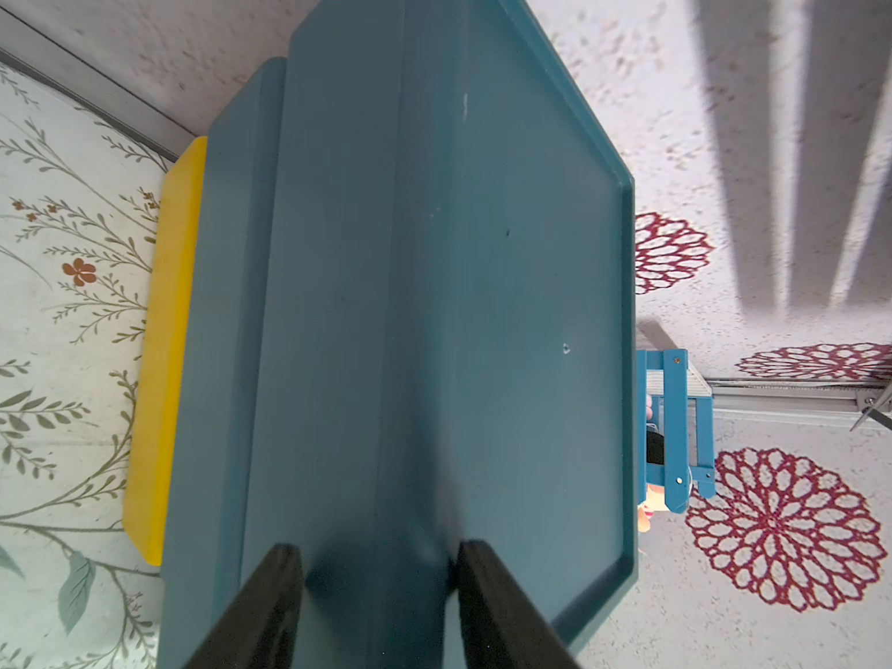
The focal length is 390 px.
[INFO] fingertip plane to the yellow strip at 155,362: 11.3 centimeters.
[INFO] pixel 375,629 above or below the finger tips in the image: Below.
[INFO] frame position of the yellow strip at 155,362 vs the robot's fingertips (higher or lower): Higher.
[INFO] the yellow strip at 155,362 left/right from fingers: Left by 12.0 centimeters.
